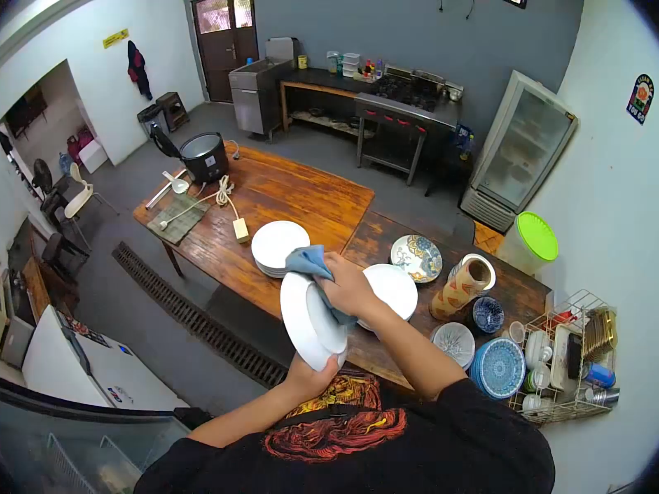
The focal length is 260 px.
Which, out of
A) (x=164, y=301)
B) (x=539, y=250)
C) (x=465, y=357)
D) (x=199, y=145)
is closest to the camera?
(x=465, y=357)

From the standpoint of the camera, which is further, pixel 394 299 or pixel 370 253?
pixel 370 253

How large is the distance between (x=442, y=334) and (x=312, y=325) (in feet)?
2.032

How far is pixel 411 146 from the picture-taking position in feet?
7.094

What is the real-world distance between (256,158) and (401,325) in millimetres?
1368

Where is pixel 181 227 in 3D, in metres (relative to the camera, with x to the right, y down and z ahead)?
(-0.719, -0.096, 1.088)

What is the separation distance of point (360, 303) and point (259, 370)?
1328mm

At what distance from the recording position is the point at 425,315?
0.915m

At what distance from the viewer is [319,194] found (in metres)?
1.303

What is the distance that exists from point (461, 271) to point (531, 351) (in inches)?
23.27

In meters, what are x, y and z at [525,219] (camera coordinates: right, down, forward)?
(1.023, -0.139, 1.026)

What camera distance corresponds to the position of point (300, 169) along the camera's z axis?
1396mm

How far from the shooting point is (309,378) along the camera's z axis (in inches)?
15.32

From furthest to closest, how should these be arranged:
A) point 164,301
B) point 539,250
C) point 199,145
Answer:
point 164,301, point 199,145, point 539,250

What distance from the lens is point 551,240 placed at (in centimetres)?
94.9

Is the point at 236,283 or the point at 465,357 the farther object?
the point at 236,283

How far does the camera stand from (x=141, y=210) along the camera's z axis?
1190 mm

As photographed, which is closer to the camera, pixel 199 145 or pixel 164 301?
pixel 199 145

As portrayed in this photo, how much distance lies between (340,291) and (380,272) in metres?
0.451

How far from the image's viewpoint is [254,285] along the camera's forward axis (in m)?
0.950

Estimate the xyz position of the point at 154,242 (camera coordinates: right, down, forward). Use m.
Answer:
(-1.558, -0.034, 1.870)

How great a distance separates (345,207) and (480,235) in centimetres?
79.8

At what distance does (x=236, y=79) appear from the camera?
6.595 feet
